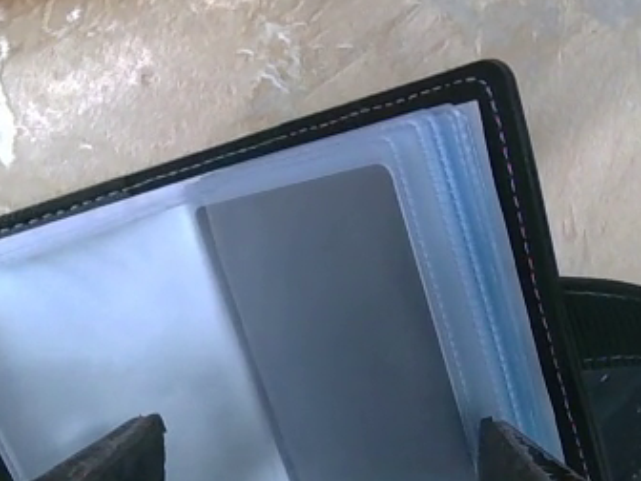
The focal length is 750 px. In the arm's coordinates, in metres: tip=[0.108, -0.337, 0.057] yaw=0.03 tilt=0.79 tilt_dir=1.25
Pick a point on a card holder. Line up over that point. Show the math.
Card holder: at (323, 294)
Going straight down, the gripper lands at: (283, 404)
Error right in the image ≈ 0.004 m
Error up in the image ≈ 0.027 m
Image right, in the arm's axes = (cos(yaw), sin(yaw)) = (cos(0.03), sin(0.03)) = (1.000, 0.030)
Image up, in the arm's axes = (-sin(yaw), cos(yaw)) = (-0.030, 1.000)
Move = error right · image right + error up · image up = 0.004 · (1.000, 0.030) + 0.027 · (-0.030, 1.000) = (0.003, 0.027) m
Goal = tip + move = (0.108, -0.337) + (0.003, 0.027) = (0.111, -0.310) m
Length of the move = √(0.003² + 0.027²) = 0.027 m
Lined up already (within 0.02 m)? 0.027 ≥ 0.02, so no
